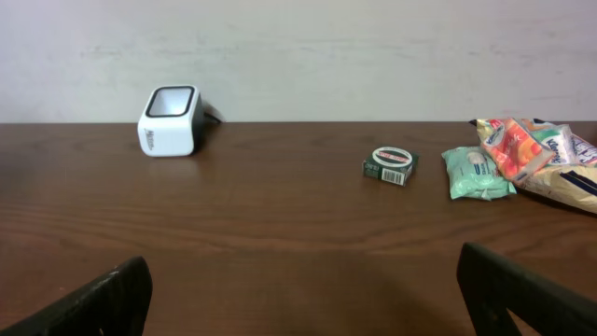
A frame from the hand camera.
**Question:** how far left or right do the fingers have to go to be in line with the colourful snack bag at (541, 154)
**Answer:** Maybe 28.1 centimetres to the right.

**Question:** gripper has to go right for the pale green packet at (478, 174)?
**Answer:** yes

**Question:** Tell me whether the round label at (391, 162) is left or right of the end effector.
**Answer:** My answer: right.

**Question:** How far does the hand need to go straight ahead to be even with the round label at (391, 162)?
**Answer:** Close to 32.5 centimetres.

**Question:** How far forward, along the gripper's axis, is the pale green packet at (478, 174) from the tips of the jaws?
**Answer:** Approx. 27.4 centimetres.

